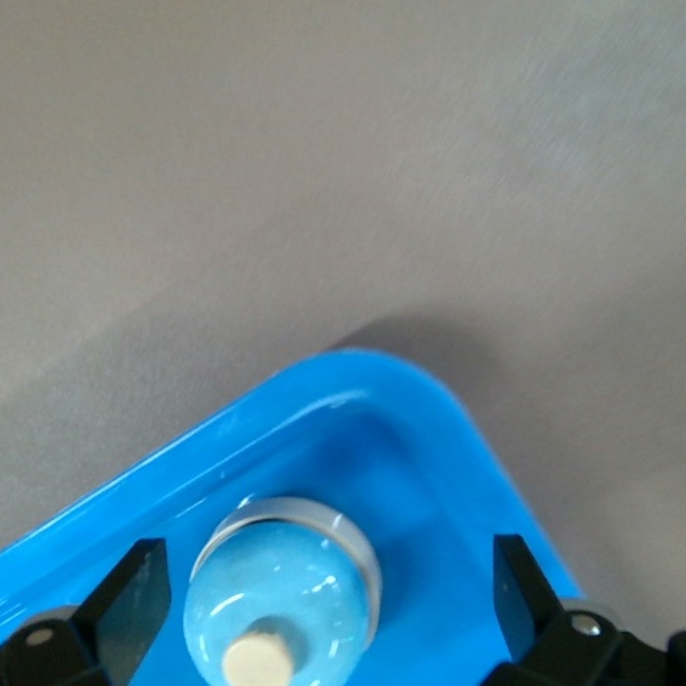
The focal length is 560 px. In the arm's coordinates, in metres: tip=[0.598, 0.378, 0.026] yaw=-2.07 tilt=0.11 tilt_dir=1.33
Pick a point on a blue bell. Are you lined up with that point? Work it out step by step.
Blue bell: at (282, 590)
Going straight down, the gripper lands at: (338, 522)
Offset right in the picture ≈ -0.013 m
Offset up in the picture ≈ -0.011 m
Picture right, in the arm's axes = (cos(yaw), sin(yaw)) = (cos(-2.07), sin(-2.07)) = (-0.479, -0.878)
Picture up, in the arm's axes = (-sin(yaw), cos(yaw)) = (0.878, -0.479)
Move = offset right × picture right + offset up × picture up = -0.013 × (-0.479, -0.878) + (-0.011) × (0.878, -0.479) = (-0.003, 0.017) m
Goal = tip + move = (0.598, 0.378) + (-0.003, 0.017) = (0.595, 0.395) m
Length of the move = √((-0.003)² + 0.017²) = 0.017 m
Lined up (within 0.02 m)? 0.017 < 0.02, so yes
